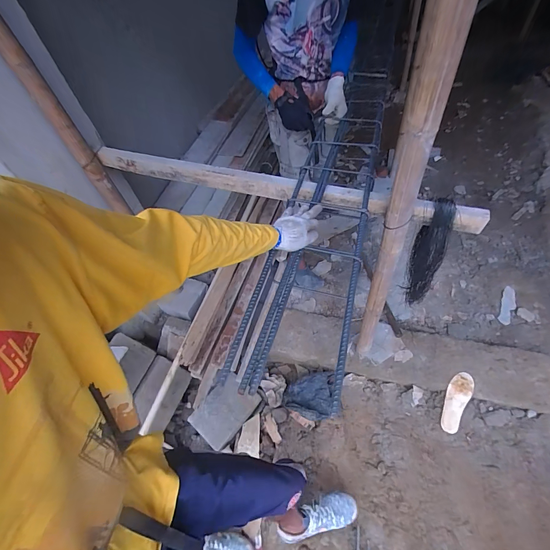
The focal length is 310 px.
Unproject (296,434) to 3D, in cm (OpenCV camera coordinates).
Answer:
(10.3, 77.5, 149.0)

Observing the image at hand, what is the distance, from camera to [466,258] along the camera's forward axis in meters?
1.952

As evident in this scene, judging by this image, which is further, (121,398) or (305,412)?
(305,412)

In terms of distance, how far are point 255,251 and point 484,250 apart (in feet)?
6.422

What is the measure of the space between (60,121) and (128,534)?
1.203 m

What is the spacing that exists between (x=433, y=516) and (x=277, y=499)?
88.1 centimetres

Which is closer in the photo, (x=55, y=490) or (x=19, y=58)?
(x=55, y=490)

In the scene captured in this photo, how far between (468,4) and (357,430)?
1472 millimetres

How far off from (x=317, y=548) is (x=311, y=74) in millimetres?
1949

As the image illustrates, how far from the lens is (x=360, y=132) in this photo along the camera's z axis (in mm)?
1255

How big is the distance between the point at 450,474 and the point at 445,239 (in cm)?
103.5

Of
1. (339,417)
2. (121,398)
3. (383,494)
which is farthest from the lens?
(339,417)

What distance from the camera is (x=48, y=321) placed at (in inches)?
9.79

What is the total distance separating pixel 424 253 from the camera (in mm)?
931

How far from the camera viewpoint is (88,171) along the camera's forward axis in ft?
3.948

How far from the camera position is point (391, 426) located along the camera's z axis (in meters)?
1.418

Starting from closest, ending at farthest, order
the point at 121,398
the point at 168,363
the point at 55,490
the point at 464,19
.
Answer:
the point at 55,490
the point at 121,398
the point at 464,19
the point at 168,363

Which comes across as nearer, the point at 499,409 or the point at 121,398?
the point at 121,398

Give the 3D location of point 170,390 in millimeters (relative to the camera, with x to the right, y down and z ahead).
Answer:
(-535, 589, 1571)

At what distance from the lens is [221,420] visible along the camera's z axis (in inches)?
62.67

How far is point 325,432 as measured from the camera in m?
1.447

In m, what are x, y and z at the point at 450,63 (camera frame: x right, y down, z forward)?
(0.296, -0.356, 0.517)

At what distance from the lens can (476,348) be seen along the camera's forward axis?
60.10 inches
